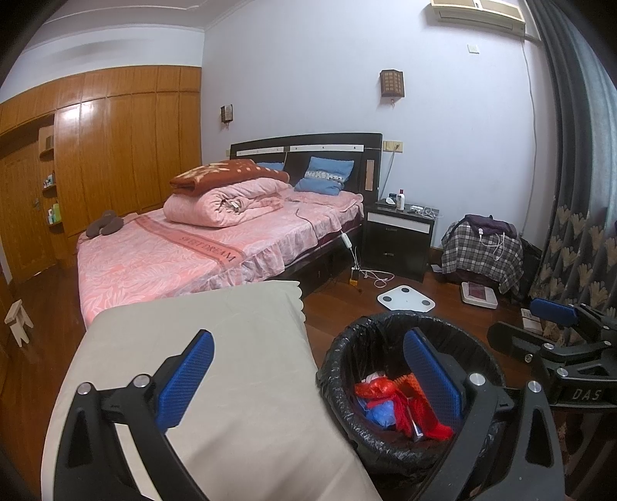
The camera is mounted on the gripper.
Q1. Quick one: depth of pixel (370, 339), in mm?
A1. 430 mm

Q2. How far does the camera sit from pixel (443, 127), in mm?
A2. 1349 mm

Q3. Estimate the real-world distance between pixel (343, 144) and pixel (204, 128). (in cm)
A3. 235.9 cm

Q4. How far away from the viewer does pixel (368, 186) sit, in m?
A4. 1.829 m

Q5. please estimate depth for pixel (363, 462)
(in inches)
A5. 8.8 in

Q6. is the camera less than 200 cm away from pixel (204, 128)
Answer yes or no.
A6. no

